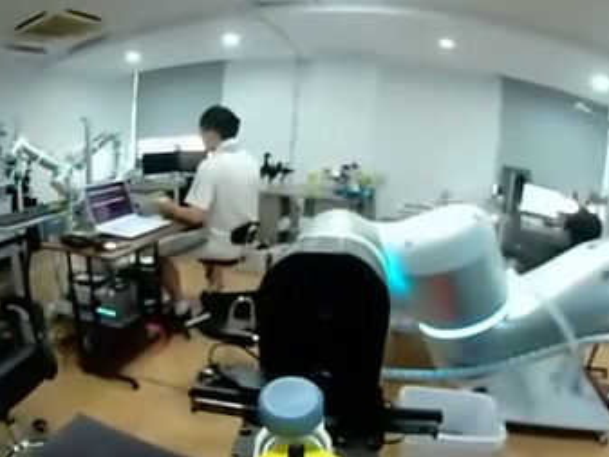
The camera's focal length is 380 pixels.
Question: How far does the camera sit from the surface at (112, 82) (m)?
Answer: 5.299 m

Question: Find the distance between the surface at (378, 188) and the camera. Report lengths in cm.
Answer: 483.1 cm

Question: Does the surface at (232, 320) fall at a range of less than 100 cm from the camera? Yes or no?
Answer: No

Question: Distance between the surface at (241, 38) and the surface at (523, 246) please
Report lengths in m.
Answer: 3.912 m

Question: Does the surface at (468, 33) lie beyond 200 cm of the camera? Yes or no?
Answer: Yes

